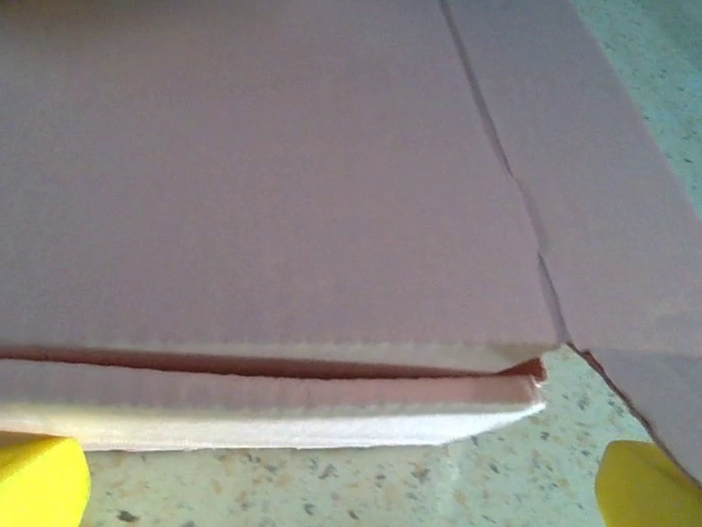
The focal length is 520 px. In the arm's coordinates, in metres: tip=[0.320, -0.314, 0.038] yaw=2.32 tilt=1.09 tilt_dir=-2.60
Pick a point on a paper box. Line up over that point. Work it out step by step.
Paper box: pixel (352, 185)
Spot straight below the gripper: (295, 492)
Error right in the image ≈ -0.010 m (measured in the arm's xy plane; from this camera angle, the point appears right of the landing spot)
Error up in the image ≈ 0.041 m
Image right, in the arm's axes = (cos(yaw), sin(yaw)) = (cos(2.32), sin(2.32)) = (-0.681, 0.732)
Image up, in the arm's axes = (-sin(yaw), cos(yaw)) = (-0.732, -0.681)
Move = error right × image right + error up × image up = -0.010 × (-0.681, 0.732) + 0.041 × (-0.732, -0.681) = (-0.023, -0.035) m
Goal = tip + move = (0.320, -0.314) + (-0.023, -0.035) = (0.297, -0.349) m
Length of the move = √((-0.023)² + (-0.035)²) = 0.042 m
Lined up already (within 0.02 m)? 0.042 ≥ 0.02, so no
